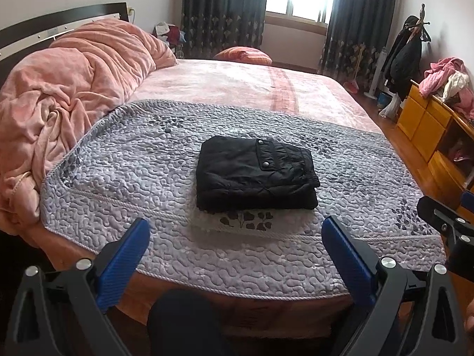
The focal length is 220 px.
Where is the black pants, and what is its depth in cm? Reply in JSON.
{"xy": [257, 175], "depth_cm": 52.9}
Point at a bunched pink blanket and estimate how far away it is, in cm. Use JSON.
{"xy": [61, 100], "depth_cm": 54.8}
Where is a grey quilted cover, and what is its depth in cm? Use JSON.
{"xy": [124, 163], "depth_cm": 61.2}
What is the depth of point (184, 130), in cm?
78.4
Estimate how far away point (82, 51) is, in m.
0.716
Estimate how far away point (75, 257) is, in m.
0.378
